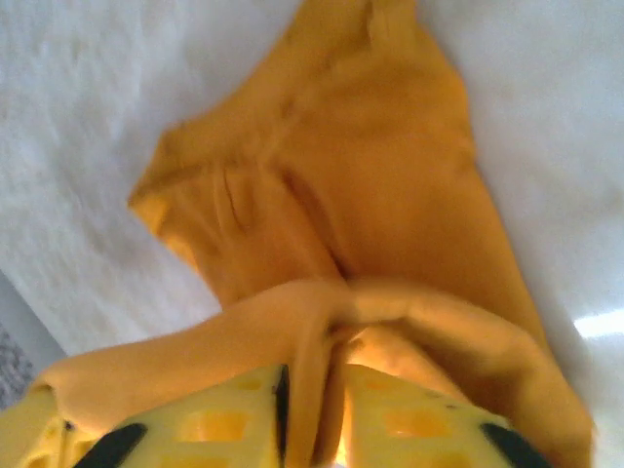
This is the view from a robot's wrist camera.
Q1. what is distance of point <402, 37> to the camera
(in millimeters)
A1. About 139 mm.

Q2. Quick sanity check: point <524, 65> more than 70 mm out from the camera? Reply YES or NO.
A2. YES.

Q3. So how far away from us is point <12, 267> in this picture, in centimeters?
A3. About 56.2 cm.

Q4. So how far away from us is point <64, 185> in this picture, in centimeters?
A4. About 35.2 cm.

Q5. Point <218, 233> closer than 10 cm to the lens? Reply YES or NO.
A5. NO.

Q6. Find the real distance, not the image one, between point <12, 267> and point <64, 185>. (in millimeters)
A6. About 315 mm.

